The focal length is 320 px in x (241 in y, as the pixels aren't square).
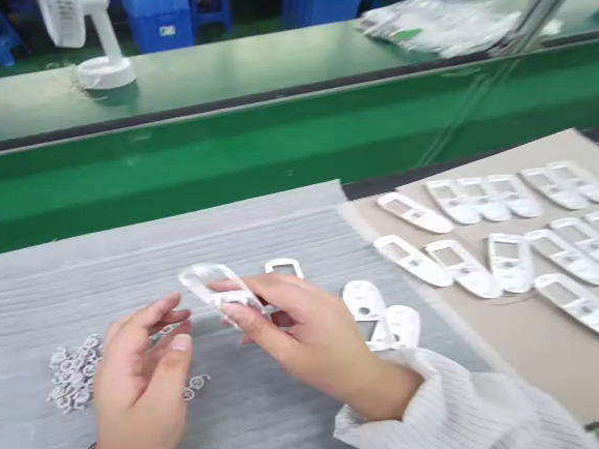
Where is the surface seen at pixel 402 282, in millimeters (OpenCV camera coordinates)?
(105, 82, 362)

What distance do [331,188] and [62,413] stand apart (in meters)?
0.433

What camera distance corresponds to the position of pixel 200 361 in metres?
0.258

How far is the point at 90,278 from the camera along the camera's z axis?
306 millimetres

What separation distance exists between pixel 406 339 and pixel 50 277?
375 millimetres

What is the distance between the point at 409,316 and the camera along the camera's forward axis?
327mm

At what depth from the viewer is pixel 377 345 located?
293 mm

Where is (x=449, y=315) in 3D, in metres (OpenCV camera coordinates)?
(0.144, 0.121, 0.337)

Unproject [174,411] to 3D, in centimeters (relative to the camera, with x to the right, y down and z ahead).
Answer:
(-6.6, 13.6, 14.5)

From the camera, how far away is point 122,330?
17.3 cm

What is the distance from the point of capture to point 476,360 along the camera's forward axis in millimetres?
304

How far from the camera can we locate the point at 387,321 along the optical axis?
0.316m

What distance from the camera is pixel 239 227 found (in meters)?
0.397

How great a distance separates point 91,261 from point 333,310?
0.283 metres

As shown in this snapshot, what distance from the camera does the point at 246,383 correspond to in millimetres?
247

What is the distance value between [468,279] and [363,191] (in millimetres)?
187

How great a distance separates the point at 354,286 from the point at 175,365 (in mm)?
224
